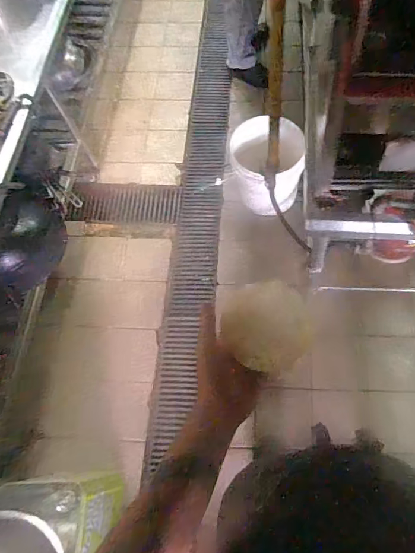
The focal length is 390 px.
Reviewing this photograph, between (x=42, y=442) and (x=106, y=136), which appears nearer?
(x=42, y=442)

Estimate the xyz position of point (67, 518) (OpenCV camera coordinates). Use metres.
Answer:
(-0.365, 0.649, 1.137)

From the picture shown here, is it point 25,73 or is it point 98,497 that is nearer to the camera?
point 98,497

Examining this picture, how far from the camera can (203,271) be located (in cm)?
189.6

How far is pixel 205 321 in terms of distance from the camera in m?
1.65

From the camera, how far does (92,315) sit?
189.9cm

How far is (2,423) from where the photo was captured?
152.2 cm

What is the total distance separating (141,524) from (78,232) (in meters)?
1.22

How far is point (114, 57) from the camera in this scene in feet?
7.76

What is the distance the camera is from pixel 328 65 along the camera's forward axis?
758 mm

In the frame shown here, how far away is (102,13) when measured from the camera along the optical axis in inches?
88.50

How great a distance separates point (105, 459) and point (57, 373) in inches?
17.92

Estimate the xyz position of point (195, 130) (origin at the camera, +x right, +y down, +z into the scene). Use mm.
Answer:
(-59, -805, 2127)

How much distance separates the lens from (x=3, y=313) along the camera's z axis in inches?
61.30

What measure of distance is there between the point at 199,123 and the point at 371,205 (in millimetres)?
1513

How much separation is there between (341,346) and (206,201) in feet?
3.30

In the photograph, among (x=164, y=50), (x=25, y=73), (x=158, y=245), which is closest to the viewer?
(x=25, y=73)

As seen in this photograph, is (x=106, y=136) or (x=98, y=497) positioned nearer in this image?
(x=98, y=497)

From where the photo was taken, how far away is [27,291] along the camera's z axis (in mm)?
1659

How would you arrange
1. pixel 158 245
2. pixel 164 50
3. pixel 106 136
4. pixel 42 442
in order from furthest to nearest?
1. pixel 164 50
2. pixel 106 136
3. pixel 158 245
4. pixel 42 442

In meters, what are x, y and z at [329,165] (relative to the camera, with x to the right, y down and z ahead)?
(0.280, -0.254, 0.852)

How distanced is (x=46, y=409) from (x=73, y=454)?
23.7cm

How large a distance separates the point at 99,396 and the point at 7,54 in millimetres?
1669
